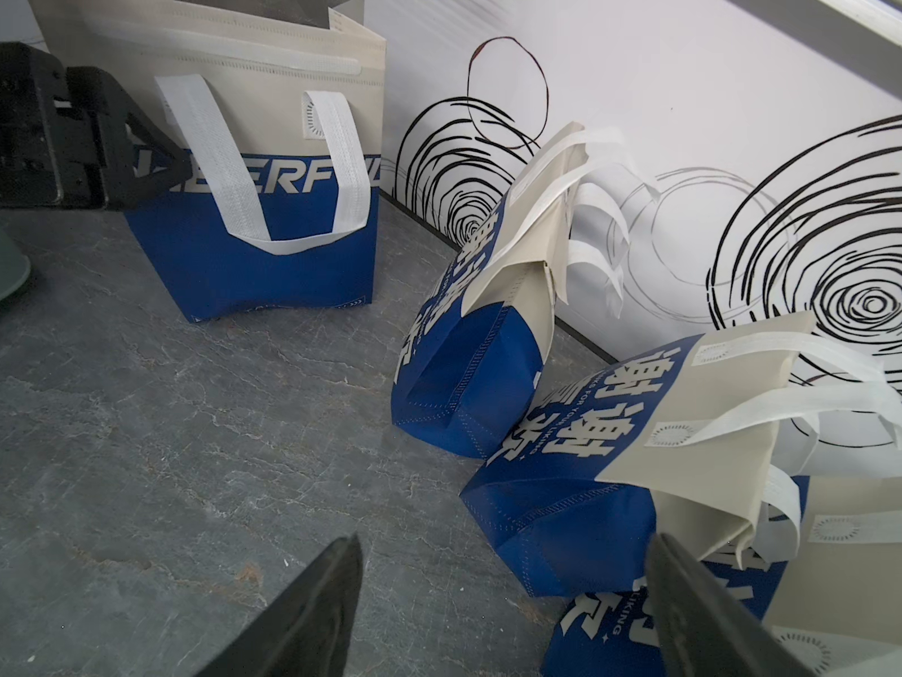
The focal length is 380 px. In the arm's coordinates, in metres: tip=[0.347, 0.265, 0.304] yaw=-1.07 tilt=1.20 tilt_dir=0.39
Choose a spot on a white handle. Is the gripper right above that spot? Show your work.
White handle: at (186, 92)
Spot straight below the gripper: (405, 648)
Error right in the image ~ -0.203 m
Error up in the image ~ 0.239 m
Image right, in the arm's axes = (cos(yaw), sin(yaw)) = (cos(-1.07), sin(-1.07)) = (0.480, -0.877)
Image up, in the arm's axes = (-sin(yaw), cos(yaw)) = (0.877, 0.480)
Move = error right * image right + error up * image up = -0.203 * (0.480, -0.877) + 0.239 * (0.877, 0.480) = (0.112, 0.293) m
New position = tip + move = (0.347, 0.265) + (0.112, 0.293) = (0.459, 0.558) m
Distance to move = sqrt(0.112**2 + 0.293**2) = 0.314 m
Lined up (within 0.02 m)? 0.314 >= 0.02, so no
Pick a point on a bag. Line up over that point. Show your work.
Bag: at (269, 92)
Spot straight below the gripper: (405, 648)
Error right in the image ~ -0.168 m
Error up in the image ~ 0.272 m
Image right, in the arm's axes = (cos(yaw), sin(yaw)) = (cos(-1.07), sin(-1.07)) = (0.480, -0.877)
Image up, in the arm's axes = (-sin(yaw), cos(yaw)) = (0.877, 0.480)
Move = error right * image right + error up * image up = -0.168 * (0.480, -0.877) + 0.272 * (0.877, 0.480) = (0.158, 0.278) m
New position = tip + move = (0.347, 0.265) + (0.158, 0.278) = (0.505, 0.543) m
Distance to move = sqrt(0.158**2 + 0.278**2) = 0.320 m
Already lined up (within 0.02 m)? 0.320 >= 0.02, so no
